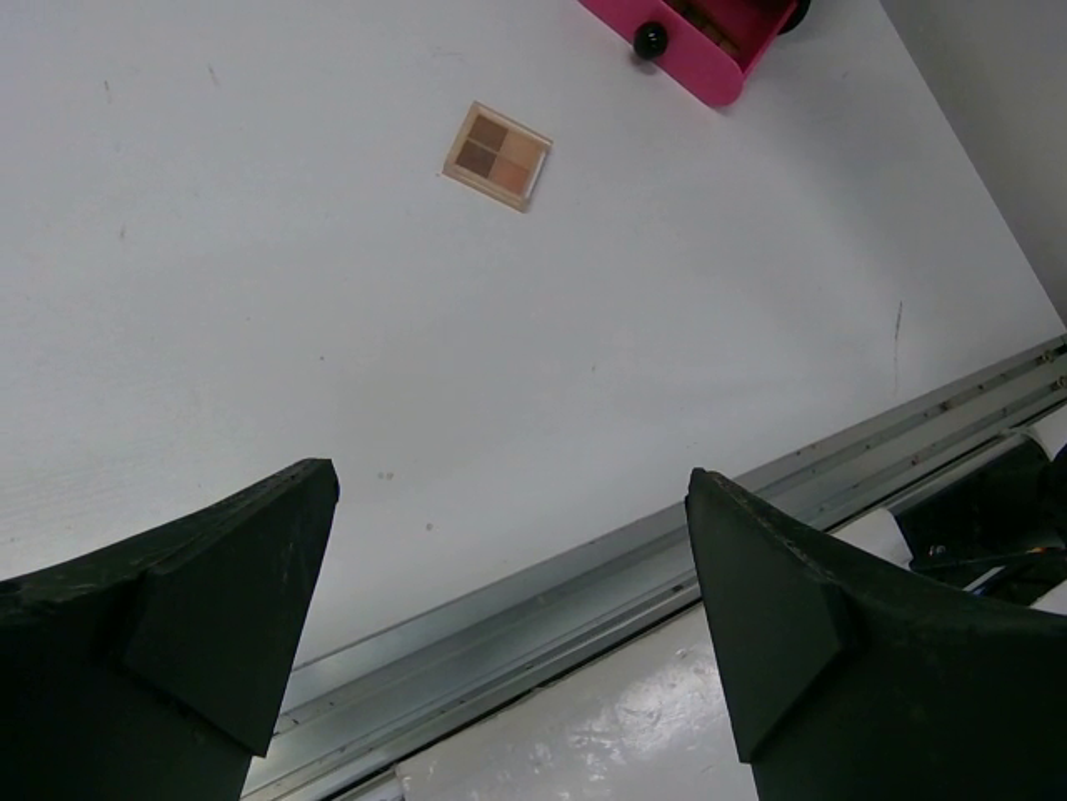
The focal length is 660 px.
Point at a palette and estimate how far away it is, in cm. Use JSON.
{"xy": [494, 157], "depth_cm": 48.7}
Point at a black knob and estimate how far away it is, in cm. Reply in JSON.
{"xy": [651, 40], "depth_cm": 54.3}
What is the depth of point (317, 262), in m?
0.418
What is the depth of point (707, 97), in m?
0.580
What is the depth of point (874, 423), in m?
0.544
